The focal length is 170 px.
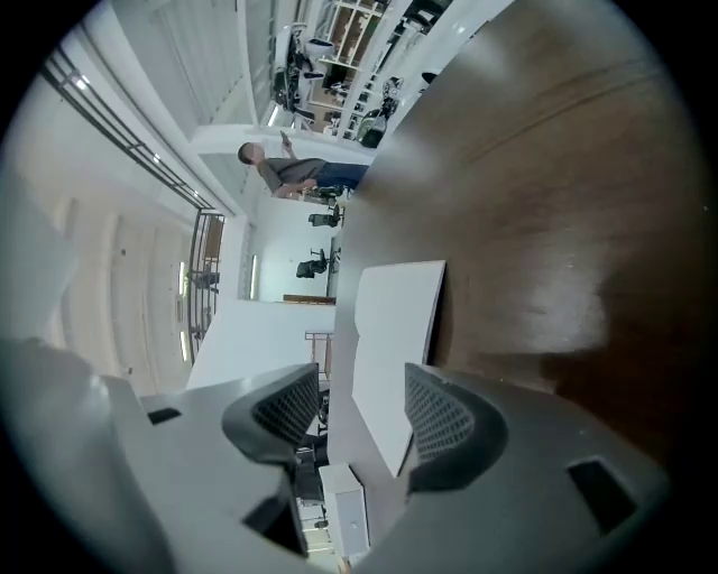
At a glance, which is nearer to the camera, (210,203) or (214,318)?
(214,318)

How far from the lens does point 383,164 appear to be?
0.308m

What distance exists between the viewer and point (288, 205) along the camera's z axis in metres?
4.883

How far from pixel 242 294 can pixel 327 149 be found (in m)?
3.996

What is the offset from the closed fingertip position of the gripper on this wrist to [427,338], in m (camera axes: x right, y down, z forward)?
(0.072, -0.004, 0.040)

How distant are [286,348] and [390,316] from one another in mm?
2594

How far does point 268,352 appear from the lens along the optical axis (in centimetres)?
227.8

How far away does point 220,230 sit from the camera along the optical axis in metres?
3.376

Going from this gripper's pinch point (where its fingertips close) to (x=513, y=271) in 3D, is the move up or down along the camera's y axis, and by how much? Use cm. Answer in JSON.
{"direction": "up", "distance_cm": 6.2}

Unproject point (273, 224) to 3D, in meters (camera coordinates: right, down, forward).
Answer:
(-2.630, -1.859, 4.710)

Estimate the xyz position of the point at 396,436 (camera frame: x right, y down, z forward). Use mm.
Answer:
(50, 199, 174)

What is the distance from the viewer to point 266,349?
227.2 centimetres

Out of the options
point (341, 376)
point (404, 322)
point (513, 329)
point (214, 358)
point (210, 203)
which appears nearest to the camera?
point (513, 329)

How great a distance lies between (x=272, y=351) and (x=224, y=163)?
11.390 ft

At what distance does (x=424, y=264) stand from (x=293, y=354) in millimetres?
2696

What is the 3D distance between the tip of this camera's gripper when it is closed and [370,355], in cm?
18.6

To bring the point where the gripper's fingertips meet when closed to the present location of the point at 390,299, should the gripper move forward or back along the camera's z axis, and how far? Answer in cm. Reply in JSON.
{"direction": "forward", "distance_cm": 11.9}

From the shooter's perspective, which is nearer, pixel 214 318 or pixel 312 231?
pixel 214 318

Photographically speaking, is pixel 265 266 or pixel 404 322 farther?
pixel 265 266

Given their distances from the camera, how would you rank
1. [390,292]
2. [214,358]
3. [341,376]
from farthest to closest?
[214,358], [341,376], [390,292]

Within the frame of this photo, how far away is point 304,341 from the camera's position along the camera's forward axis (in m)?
2.445

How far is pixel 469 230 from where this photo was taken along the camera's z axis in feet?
0.406

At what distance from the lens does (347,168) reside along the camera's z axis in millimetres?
1240

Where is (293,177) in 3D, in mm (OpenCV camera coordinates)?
(-536, -885, 1199)

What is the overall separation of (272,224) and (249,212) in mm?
1013

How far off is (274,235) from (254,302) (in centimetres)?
319.0

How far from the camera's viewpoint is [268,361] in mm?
2270
